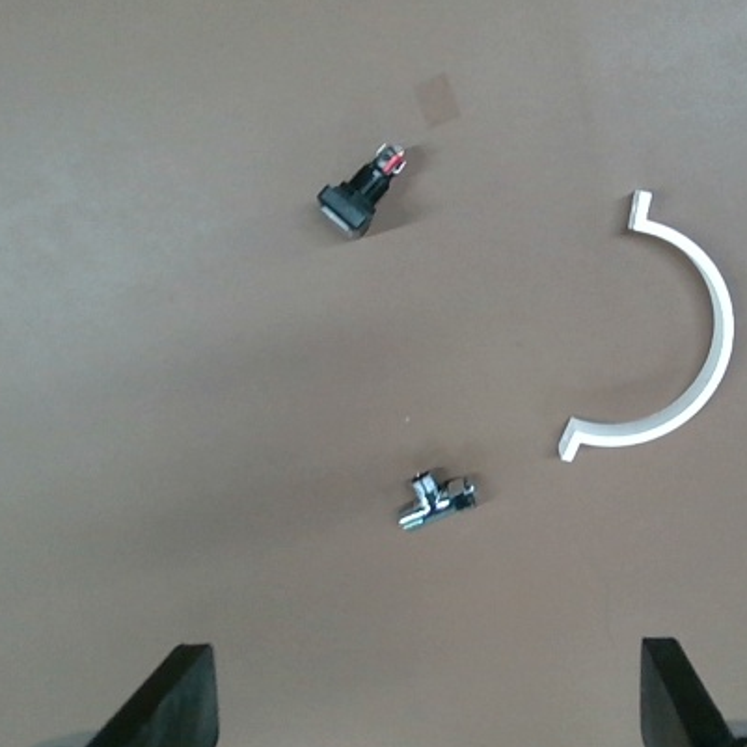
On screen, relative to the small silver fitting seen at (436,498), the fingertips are lower.
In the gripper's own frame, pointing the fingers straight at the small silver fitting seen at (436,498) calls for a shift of 1 inch to the left and 2 inches down.
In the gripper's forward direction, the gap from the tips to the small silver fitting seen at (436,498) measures 14 inches.
